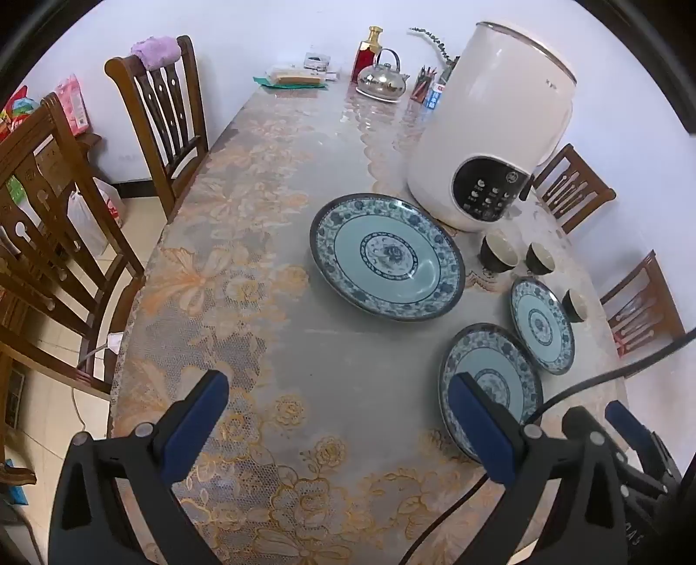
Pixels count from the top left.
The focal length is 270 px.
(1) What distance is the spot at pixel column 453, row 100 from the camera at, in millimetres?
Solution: approx. 226 millimetres
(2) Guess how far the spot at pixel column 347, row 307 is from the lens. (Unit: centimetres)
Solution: approx. 24.6 centimetres
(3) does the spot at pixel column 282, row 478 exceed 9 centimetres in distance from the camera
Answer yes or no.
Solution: yes
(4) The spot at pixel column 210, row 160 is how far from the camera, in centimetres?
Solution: approx. 33.2 centimetres
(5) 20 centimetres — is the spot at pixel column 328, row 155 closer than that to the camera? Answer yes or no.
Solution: no
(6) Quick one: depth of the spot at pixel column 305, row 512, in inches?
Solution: approx. 5.8 inches
